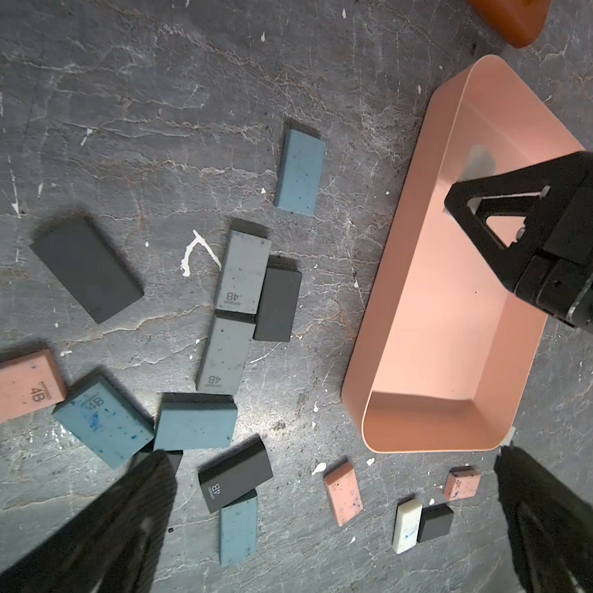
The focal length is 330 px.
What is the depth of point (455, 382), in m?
0.322
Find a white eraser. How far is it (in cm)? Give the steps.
Position in the image: (408, 509)
Opposite edges: (403, 551), (411, 499)
Span in the image = sqrt((411 - 403)^2 + (551 - 499)^2) = 53 px
Physical span ≈ 4.8 cm
Depth = focal length * physical span / span in the image = 330 * 4.8 / 53 = 29.9 cm
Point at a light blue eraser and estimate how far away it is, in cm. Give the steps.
Position in the image: (96, 412)
Opposite edges: (75, 393), (135, 453)
Span in the image = sqrt((135 - 75)^2 + (453 - 393)^2) = 85 px
Physical span ≈ 4.4 cm
Depth = focal length * physical span / span in the image = 330 * 4.4 / 85 = 17.1 cm
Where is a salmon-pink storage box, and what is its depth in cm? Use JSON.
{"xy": [448, 336], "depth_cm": 30.5}
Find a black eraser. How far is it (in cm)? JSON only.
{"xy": [72, 250], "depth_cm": 15.5}
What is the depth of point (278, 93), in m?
0.196
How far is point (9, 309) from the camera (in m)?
0.155
